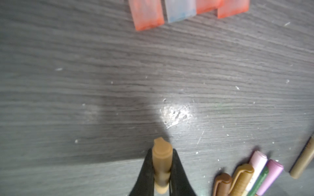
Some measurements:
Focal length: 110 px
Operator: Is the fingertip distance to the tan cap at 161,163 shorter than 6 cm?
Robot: yes
